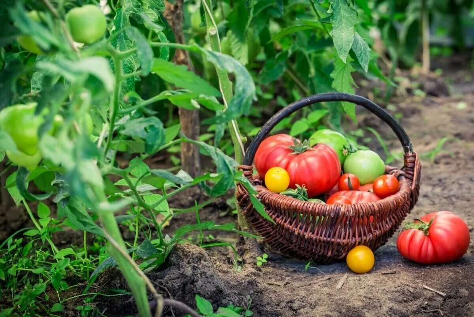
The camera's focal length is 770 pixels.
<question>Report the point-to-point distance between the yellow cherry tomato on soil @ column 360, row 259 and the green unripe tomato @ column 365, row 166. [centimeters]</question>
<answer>14.0</answer>
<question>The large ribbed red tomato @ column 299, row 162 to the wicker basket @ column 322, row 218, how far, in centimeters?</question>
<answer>7.7</answer>
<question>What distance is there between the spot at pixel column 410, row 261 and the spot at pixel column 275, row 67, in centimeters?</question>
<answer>40.1</answer>
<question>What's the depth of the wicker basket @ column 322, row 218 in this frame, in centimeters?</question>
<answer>89.1</answer>
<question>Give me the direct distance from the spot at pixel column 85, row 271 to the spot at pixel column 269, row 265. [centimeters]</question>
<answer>21.9</answer>
